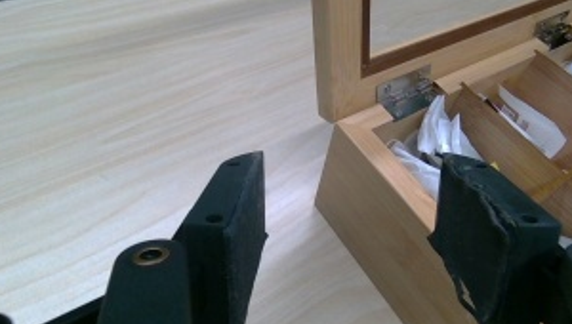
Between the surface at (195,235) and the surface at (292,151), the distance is 0.20 m.
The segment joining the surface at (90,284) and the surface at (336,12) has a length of 0.18 m.
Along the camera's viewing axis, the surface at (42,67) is 0.30 m out.
